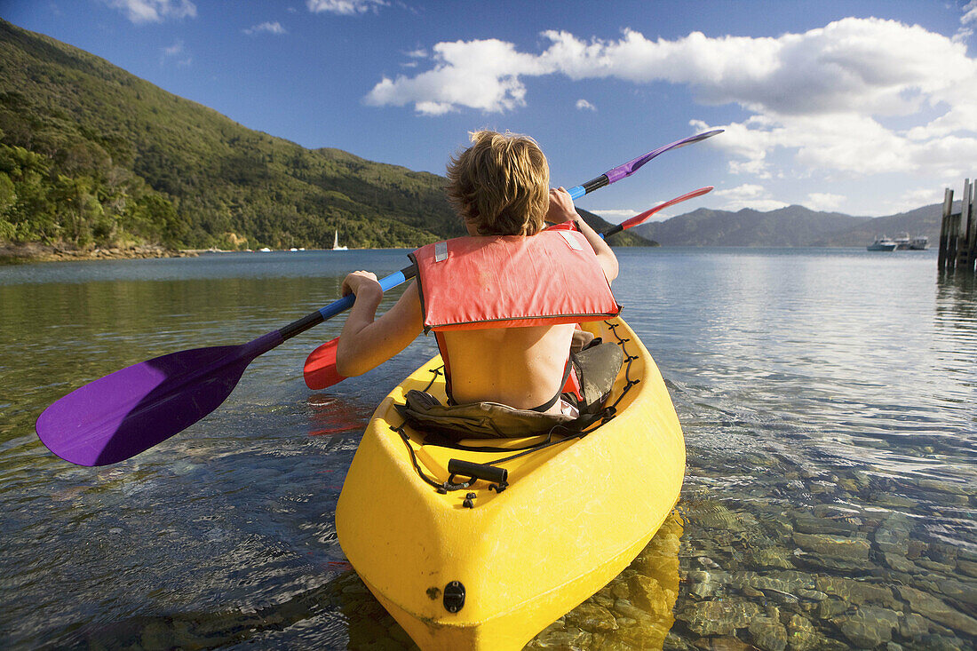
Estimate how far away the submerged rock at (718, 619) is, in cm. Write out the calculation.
Edges: (677, 616), (759, 613)
Actual size ≈ 37.8 cm
Size in the image = √((759 - 677)² + (616 - 613)²) = 82 px
Focal length ≈ 520 px
Distance = focal length · actual size / size in the image = 520 · 37.8 / 82 = 239.7 cm
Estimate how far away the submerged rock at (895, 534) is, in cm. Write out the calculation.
Edges: (894, 513), (894, 553)
Actual size ≈ 23.6 cm
Size in the image = 553 - 513 = 40 px
Distance = focal length · actual size / size in the image = 520 · 23.6 / 40 = 306.8 cm
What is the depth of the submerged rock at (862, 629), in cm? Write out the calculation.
Edges: (834, 622), (898, 622)
Actual size ≈ 28.6 cm
Size in the image = 898 - 834 = 64 px
Distance = focal length · actual size / size in the image = 520 · 28.6 / 64 = 232.4 cm
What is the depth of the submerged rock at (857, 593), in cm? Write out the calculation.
Edges: (816, 583), (898, 601)
Actual size ≈ 41.4 cm
Size in the image = √((898 - 816)² + (601 - 583)²) = 84 px
Distance = focal length · actual size / size in the image = 520 · 41.4 / 84 = 256.3 cm
